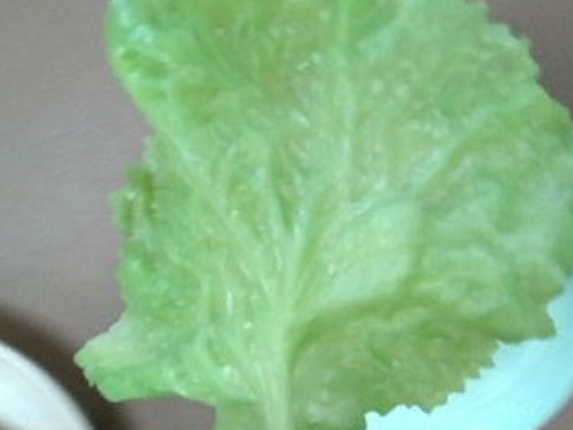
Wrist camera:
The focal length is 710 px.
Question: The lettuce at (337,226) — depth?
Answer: Approx. 16.1 cm

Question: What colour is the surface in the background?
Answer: The background surface is a greyish brown.

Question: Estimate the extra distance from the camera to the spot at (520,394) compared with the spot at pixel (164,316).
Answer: Approx. 15.6 cm

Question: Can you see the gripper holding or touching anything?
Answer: No gripper fingers are visible, so I can't see it holding or touching anything.

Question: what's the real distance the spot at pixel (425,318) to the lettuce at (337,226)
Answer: Approx. 3.0 cm

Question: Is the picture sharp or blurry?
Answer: Somewhat blurry, with soft detail.

